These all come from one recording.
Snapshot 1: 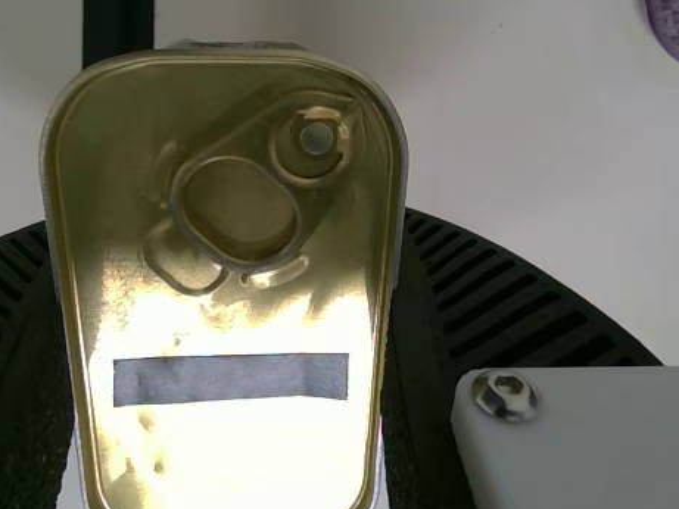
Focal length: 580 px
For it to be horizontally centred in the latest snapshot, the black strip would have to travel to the right.
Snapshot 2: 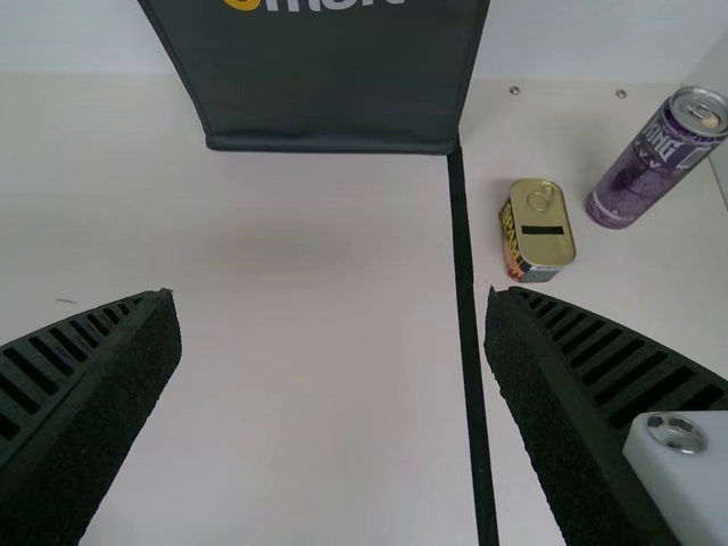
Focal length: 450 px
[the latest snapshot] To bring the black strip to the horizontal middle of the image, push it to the left.
